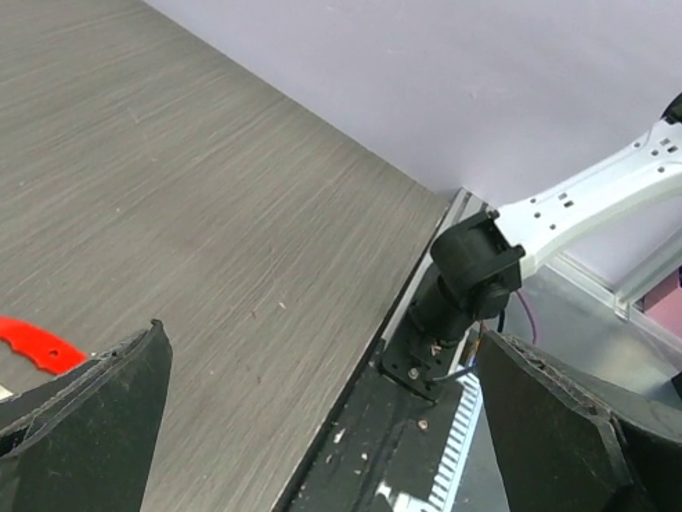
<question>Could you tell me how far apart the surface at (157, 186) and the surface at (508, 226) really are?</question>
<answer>373 millimeters</answer>
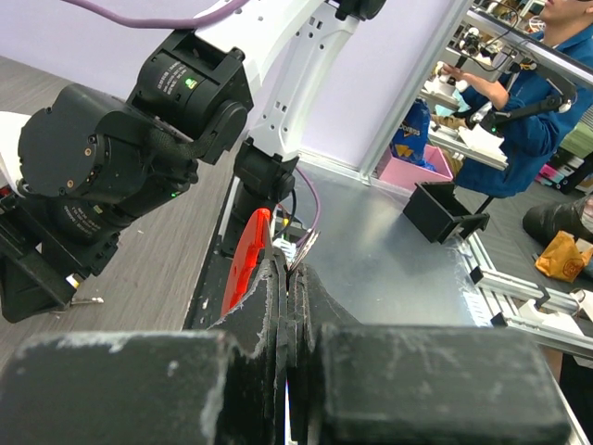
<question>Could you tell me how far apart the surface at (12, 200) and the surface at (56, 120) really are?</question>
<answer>103 millimeters</answer>
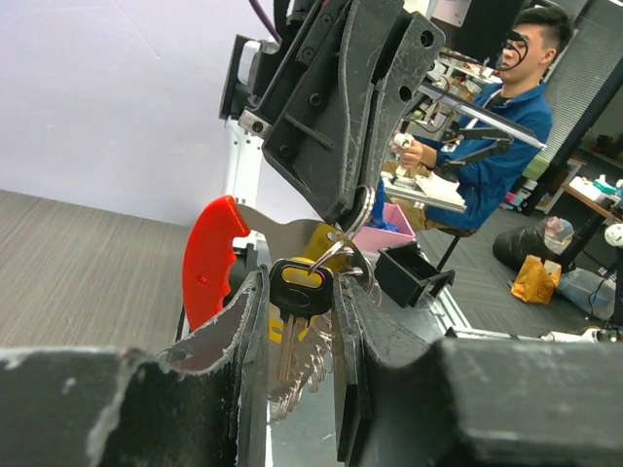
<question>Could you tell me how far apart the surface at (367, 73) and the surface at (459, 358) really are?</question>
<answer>162 millimeters</answer>
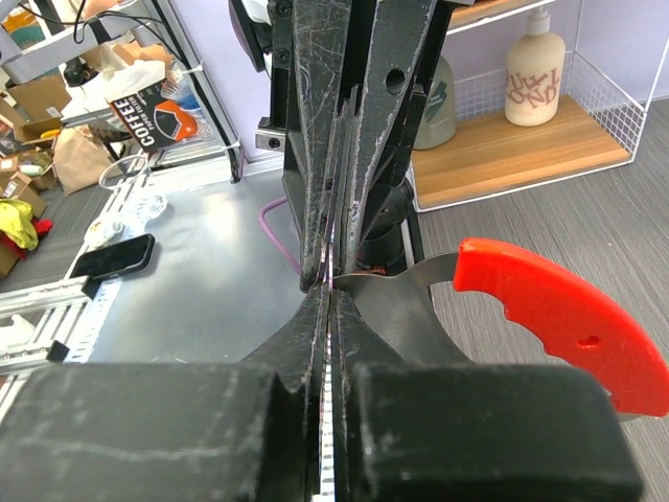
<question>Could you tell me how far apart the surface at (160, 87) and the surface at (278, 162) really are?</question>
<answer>316 millimeters</answer>
